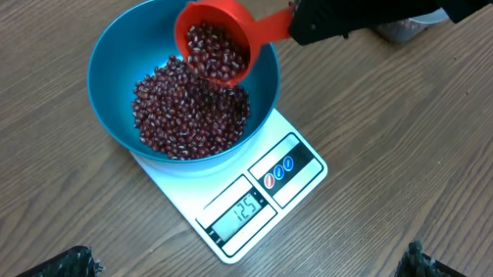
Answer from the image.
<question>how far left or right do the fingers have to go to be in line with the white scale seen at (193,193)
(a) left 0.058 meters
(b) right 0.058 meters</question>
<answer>(a) left 0.058 meters</answer>
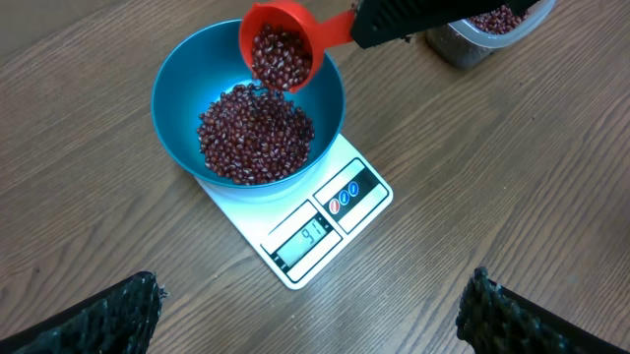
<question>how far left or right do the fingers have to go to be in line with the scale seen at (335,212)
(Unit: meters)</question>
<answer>Right 0.019 meters</answer>
